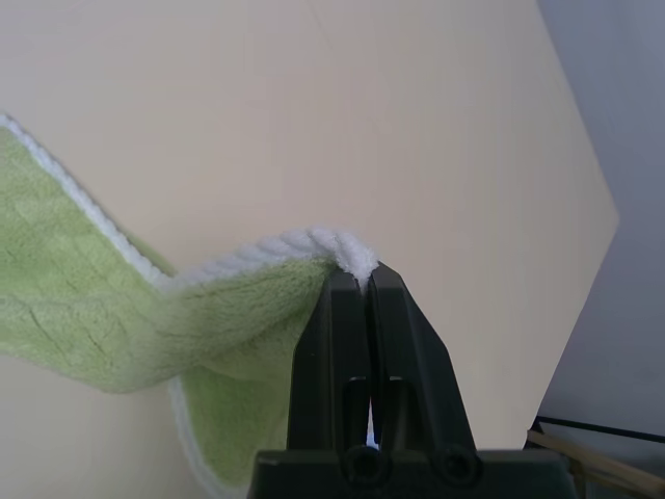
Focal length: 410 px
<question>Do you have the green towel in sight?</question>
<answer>Yes</answer>
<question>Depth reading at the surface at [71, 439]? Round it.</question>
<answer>0.22 m, roughly.</answer>
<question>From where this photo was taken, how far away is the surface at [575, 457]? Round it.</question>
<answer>That's 1.30 m.</answer>
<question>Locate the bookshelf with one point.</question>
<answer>I can't spot any bookshelf.</answer>
